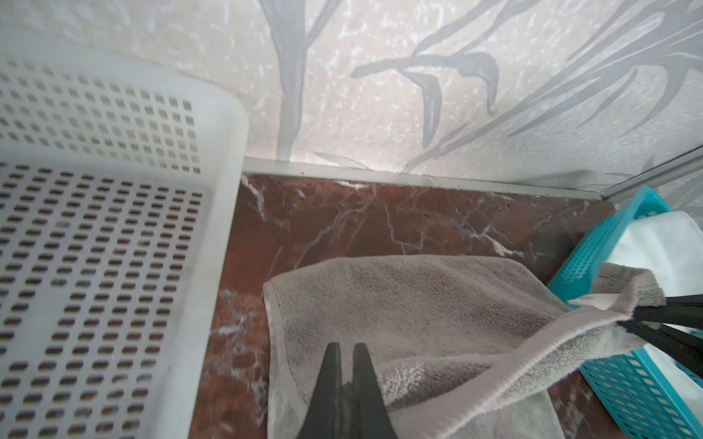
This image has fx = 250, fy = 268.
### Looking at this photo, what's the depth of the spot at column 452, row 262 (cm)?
33.0 centimeters

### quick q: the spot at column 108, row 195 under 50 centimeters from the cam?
yes

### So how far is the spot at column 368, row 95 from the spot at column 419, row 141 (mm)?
119 millimeters

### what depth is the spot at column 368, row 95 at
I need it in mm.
284 millimeters

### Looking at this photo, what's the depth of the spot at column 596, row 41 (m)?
0.267 meters

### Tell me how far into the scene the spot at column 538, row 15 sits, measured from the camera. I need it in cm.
23.5 centimeters

